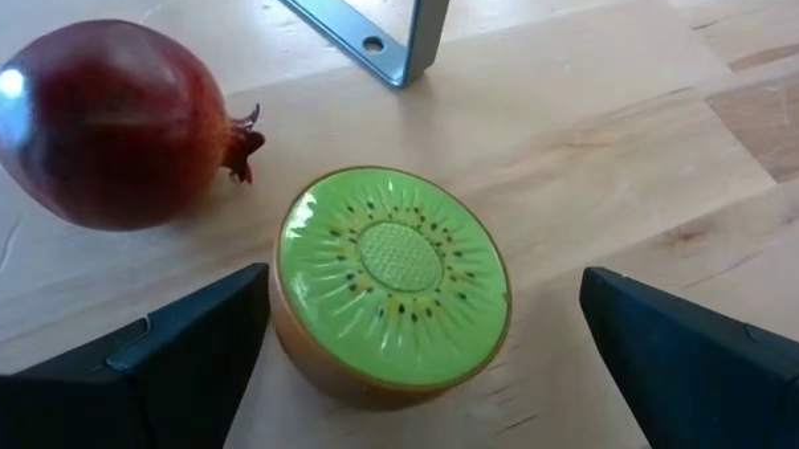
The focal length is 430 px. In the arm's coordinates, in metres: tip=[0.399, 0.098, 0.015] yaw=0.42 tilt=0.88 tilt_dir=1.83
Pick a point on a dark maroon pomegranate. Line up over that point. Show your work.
Dark maroon pomegranate: at (109, 122)
Going straight down, the gripper lands at: (424, 288)
Offset right in the image ≈ -0.070 m
Offset up in the image ≈ 0.019 m
Image right, in the arm's axes = (cos(yaw), sin(yaw)) = (cos(0.42), sin(0.42)) = (0.913, 0.408)
Image up, in the arm's axes = (-sin(yaw), cos(yaw)) = (-0.408, 0.913)
Move = offset right · image right + offset up · image up = -0.070 · (0.913, 0.408) + 0.019 · (-0.408, 0.913) = (-0.072, -0.011) m
New position = tip + move = (0.399, 0.098) + (-0.072, -0.011) = (0.327, 0.087) m
Length of the move = √((-0.072)² + (-0.011)²) = 0.073 m
Lined up to begin with (within 0.02 m)? 0.073 ≥ 0.02, so no
